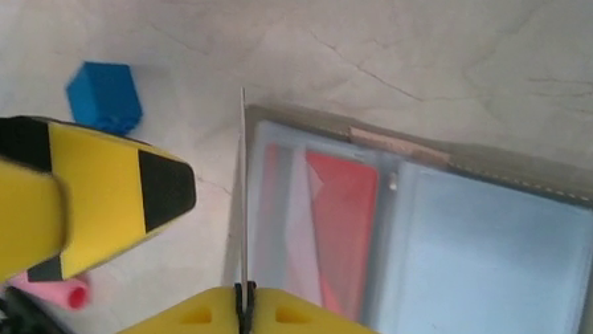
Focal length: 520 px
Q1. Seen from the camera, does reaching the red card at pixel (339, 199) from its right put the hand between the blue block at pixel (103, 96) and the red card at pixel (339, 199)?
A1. No

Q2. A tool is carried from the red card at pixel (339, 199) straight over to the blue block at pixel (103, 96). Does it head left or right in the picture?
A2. Left

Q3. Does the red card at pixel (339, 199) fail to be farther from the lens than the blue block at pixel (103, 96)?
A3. Yes

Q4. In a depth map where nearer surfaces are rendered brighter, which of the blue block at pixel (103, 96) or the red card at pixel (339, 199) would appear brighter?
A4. The red card

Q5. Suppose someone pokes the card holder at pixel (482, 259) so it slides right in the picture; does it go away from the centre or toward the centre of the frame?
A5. Away from the centre

